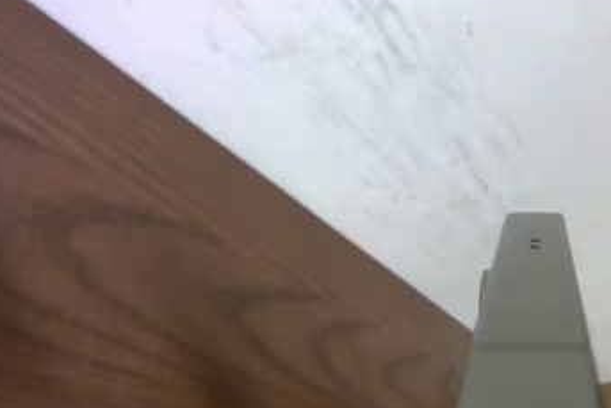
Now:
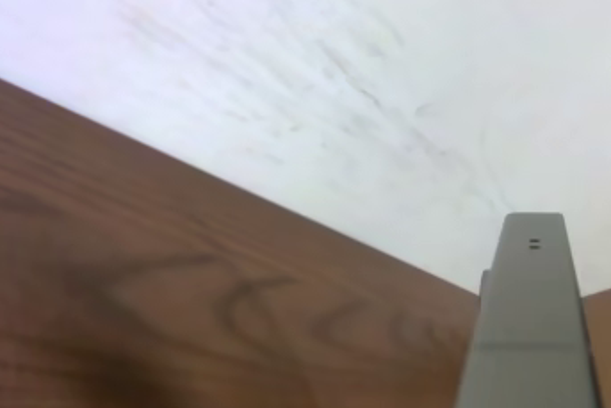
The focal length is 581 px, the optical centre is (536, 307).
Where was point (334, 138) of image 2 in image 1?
[440, 210]
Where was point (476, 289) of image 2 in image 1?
hidden
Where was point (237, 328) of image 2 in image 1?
[326, 361]
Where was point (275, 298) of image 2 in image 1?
[357, 339]
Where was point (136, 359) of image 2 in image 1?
[251, 374]
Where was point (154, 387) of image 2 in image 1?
[259, 401]
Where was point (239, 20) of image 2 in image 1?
[400, 113]
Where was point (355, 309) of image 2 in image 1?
[416, 359]
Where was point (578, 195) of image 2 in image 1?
out of view
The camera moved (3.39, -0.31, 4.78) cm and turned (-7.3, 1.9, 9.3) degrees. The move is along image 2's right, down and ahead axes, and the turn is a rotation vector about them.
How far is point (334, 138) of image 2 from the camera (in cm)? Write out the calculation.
Match in image 1: (440, 210)
Lens distortion: small
Without the rotation = (440, 210) rotated by (7.3, -1.9, -9.3) degrees = (396, 150)
Parallax in x = 396 - 334 = 62 px
Pixels from centre = 396 - 536 = -140 px
Depth = (focal length * move right - pixels from centre * move ahead) / parallax = (581 * 3.39 - (-140) * 4.78) / 62 = (1969.59 - (-669.2)) / 62 = 2638.79 / 62 = 42.6 cm
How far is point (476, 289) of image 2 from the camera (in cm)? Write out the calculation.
Match in image 1: hidden, so can't triangulate
Depth ≈ 92.5 cm
